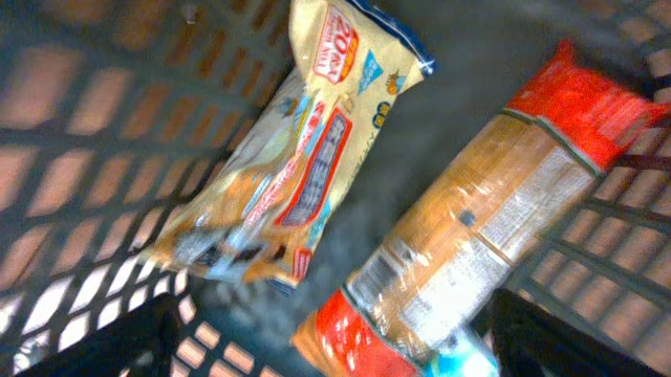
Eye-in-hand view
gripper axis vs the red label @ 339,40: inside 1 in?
No.
